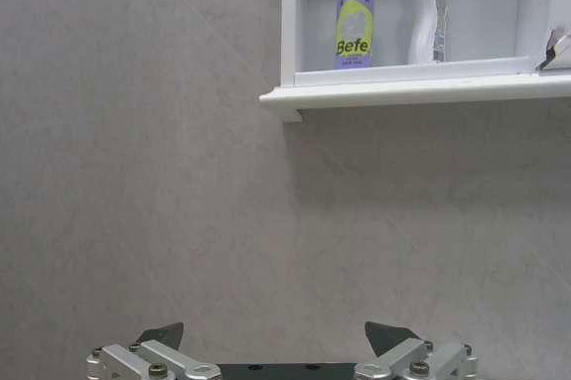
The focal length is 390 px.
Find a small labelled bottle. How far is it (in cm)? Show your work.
Location: (354, 54)
Edge pixels: (337, 32), (373, 33)
Size in the image = √((373 − 337)² + (33 − 32)²) = 36 px
Actual size ≈ 4.3 cm
Depth = focal length × actual size ÷ size in the image = 390 × 4.3 ÷ 36 = 46.6 cm
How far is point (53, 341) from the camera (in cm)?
75.1
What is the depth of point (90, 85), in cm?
66.9
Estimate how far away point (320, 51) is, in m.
0.56
